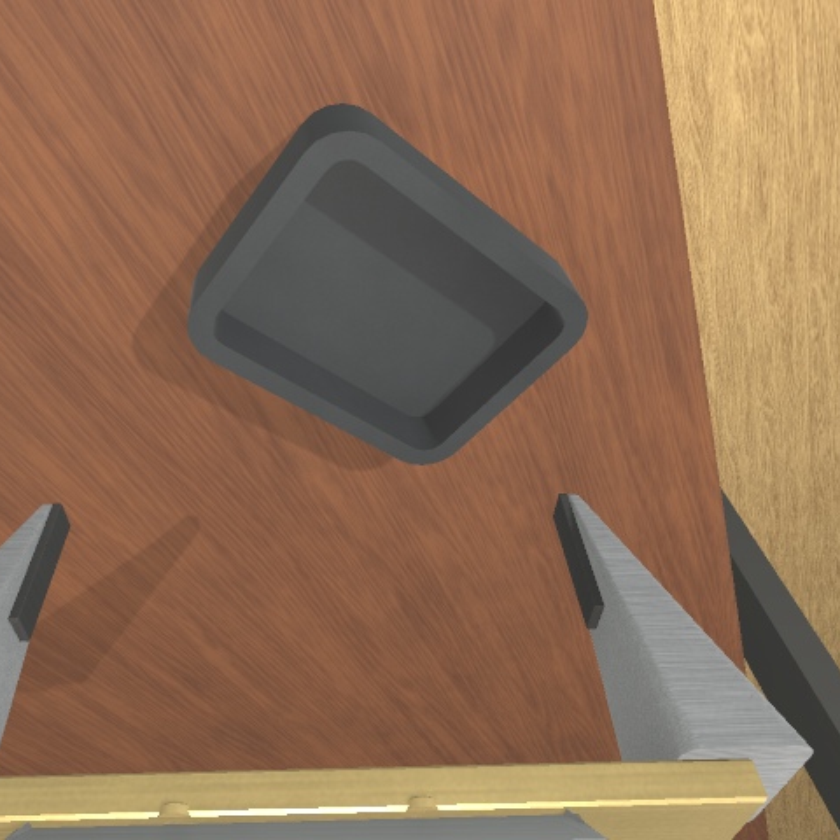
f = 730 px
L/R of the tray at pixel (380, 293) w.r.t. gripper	Right
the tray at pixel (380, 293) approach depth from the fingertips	91 mm
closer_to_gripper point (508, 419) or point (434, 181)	Point (434, 181)
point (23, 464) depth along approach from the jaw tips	85 mm
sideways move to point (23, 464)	109 mm left
